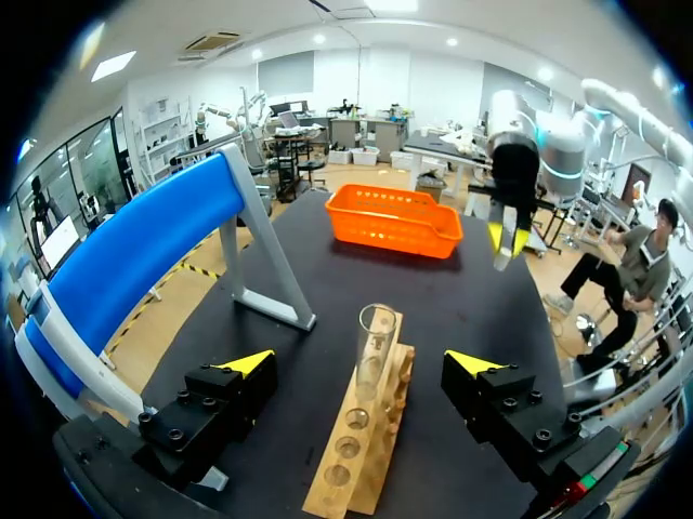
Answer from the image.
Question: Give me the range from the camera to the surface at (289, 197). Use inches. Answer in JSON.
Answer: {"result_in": 95.5}

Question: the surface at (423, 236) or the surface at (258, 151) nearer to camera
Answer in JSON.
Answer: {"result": "surface at (423, 236)"}

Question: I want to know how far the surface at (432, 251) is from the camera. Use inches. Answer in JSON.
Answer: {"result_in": 18.7}

